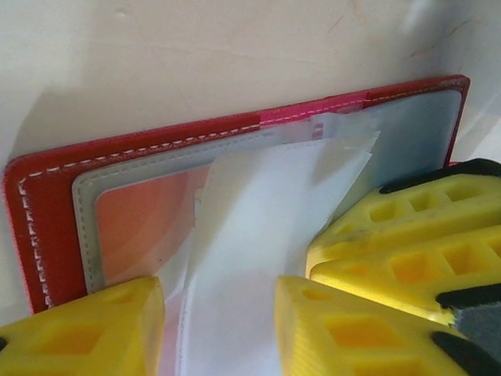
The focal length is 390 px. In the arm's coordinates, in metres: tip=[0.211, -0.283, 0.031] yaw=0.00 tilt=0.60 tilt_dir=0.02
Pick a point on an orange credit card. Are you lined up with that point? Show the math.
Orange credit card: at (137, 226)
Spot straight below the gripper: (193, 269)
Gap right in the picture ~ -0.014 m
Gap up in the picture ~ 0.019 m
Picture right, in the arm's axes = (cos(yaw), sin(yaw)) = (cos(0.00), sin(0.00)) = (1.000, 0.000)
Picture up, in the arm's axes = (-sin(yaw), cos(yaw)) = (0.000, 1.000)
Move = gap right * picture right + gap up * picture up = -0.014 * (1.000, 0.000) + 0.019 * (0.000, 1.000) = (-0.014, 0.019) m
Goal = tip + move = (0.211, -0.283) + (-0.014, 0.019) = (0.197, -0.264) m
Distance to move = sqrt((-0.014)**2 + 0.019**2) = 0.024 m
Lined up (within 0.02 m)? 0.024 >= 0.02, so no
